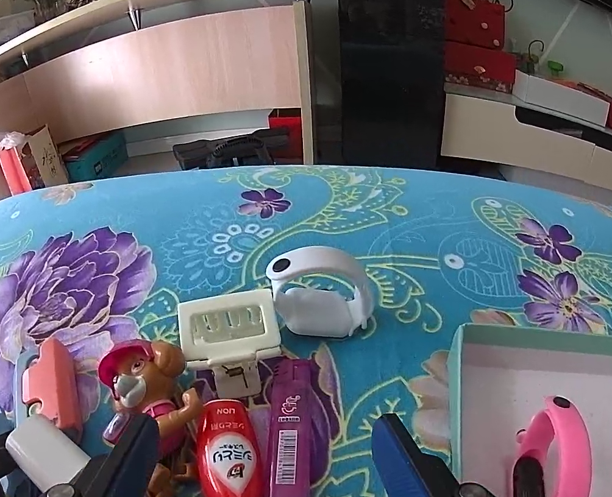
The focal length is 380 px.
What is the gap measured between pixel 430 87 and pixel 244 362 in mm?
1150

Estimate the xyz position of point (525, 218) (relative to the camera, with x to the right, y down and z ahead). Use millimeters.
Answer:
(197, -36, 296)

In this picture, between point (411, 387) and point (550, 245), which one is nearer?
point (411, 387)

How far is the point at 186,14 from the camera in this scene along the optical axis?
1.264 meters

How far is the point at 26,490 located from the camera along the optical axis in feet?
0.380

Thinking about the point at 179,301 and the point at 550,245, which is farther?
the point at 550,245

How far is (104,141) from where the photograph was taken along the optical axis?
1423 millimetres

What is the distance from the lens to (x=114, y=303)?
23.0 cm

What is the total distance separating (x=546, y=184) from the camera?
4.159ft

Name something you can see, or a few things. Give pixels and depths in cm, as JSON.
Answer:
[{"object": "red glue bottle", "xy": [230, 467], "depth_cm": 12.9}, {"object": "pink wristband", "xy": [562, 446], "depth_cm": 9.6}, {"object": "cream clip holder", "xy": [227, 330], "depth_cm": 18.2}, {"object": "purple case", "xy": [291, 440], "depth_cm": 14.8}, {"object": "white wristband", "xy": [319, 293], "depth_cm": 21.7}, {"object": "white tube", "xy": [47, 452], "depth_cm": 10.7}]

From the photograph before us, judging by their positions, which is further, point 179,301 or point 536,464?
point 179,301

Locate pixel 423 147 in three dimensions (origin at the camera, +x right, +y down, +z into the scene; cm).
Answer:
(39.7, -35.0, 119.0)

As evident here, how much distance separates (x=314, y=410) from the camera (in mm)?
171

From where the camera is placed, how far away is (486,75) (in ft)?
3.873

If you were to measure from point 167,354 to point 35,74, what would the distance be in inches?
66.72

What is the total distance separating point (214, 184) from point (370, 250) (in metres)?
0.168

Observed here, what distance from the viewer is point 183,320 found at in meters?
0.182

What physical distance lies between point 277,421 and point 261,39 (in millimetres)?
1306
